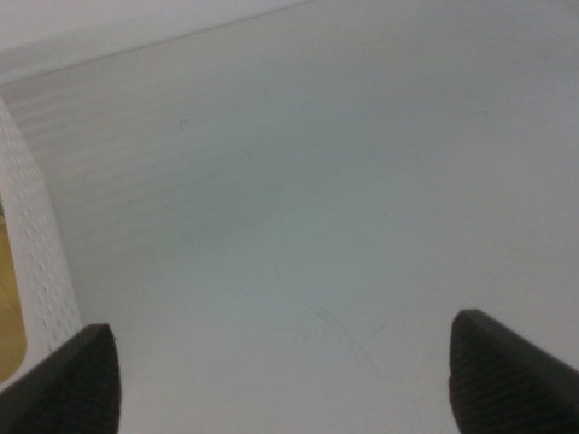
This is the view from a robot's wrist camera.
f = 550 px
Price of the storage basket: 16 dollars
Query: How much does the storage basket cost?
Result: The storage basket costs 16 dollars.
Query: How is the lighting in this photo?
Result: The lighting is dim and soft, with a faint shadow across the grey surface.
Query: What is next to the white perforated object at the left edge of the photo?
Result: It is next to a plain, pale grey surface.
Query: Can you tell me whether the spot at pixel x=471, y=194 or the spot at pixel x=253, y=45 is closer to the camera?
Result: The spot at pixel x=471, y=194
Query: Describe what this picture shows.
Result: A mostly bare, pale grey surface with a few thin scratches, part of a white object with small holes at the left edge, and two dark gripper tips at the bottom.
Query: Camera-to-point at x=16, y=192 range, in inches?
Result: Approx. 12.4 in
